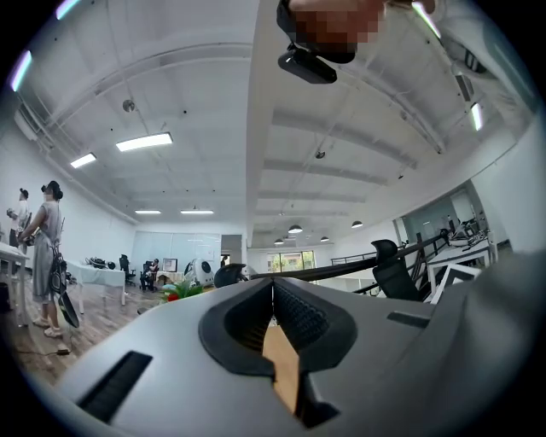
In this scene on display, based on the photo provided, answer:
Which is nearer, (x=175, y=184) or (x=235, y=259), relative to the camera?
(x=175, y=184)

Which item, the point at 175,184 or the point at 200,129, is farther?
the point at 175,184

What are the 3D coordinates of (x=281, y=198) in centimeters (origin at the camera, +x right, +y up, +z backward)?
(30.4, 71.9, -501.4)

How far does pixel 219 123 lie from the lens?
2237 mm

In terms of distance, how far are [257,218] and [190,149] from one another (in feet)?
14.081

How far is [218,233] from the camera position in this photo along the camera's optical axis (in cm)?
535.1

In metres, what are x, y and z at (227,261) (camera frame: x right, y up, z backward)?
(-2.011, -1.968, -5.297)

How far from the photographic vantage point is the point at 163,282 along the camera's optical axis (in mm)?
3494

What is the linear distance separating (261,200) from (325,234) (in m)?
4.572

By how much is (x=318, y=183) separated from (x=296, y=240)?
3558mm

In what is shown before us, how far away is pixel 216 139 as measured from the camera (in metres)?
2.601

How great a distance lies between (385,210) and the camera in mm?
4865

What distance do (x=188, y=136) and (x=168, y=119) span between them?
579mm

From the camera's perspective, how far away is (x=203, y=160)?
3.110 meters

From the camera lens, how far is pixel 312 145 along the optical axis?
2.987m

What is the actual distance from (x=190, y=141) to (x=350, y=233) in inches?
308.92

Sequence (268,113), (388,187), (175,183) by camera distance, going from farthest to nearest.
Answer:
(388,187) → (175,183) → (268,113)

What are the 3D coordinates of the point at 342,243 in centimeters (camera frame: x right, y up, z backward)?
(389.4, -152.2, -668.0)

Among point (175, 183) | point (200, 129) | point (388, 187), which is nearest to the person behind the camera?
point (200, 129)

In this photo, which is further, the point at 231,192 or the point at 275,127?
the point at 231,192

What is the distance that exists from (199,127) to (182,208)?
4.177 meters

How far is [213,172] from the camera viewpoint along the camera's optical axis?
363.2cm

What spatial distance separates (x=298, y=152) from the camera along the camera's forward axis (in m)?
3.208
